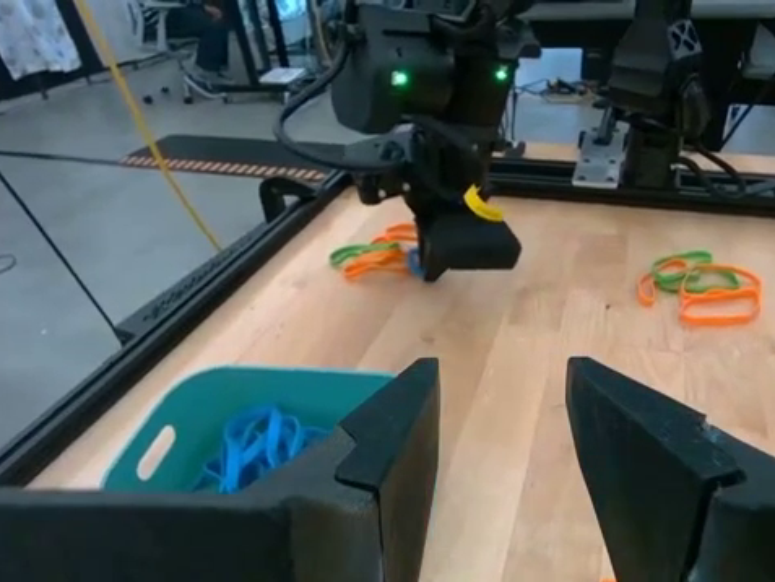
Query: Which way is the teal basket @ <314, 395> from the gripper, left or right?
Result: left
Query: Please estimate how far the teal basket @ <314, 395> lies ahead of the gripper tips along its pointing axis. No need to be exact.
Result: 18 centimeters
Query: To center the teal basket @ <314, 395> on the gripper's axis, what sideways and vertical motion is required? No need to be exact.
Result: 9 centimeters left; 11 centimeters down
